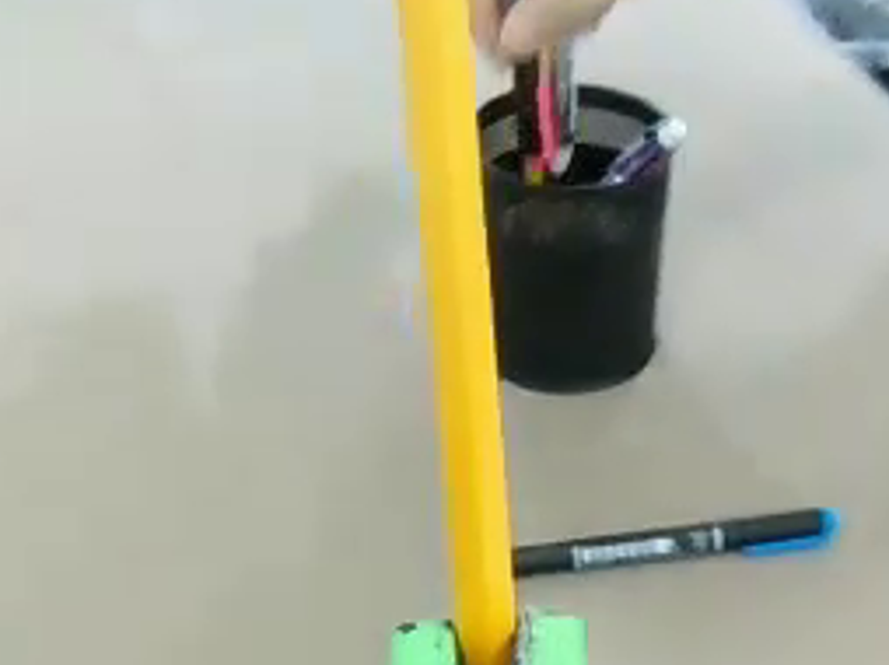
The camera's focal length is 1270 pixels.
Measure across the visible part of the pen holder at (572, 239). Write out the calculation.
Actual size: about 10.0 cm
Edges: (575, 146), (594, 390)
Size in pixels = sqrt((594 - 575)^2 + (390 - 146)^2) = 245 px
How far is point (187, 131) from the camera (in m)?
0.676
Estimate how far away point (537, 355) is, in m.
0.505
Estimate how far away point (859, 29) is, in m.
2.426
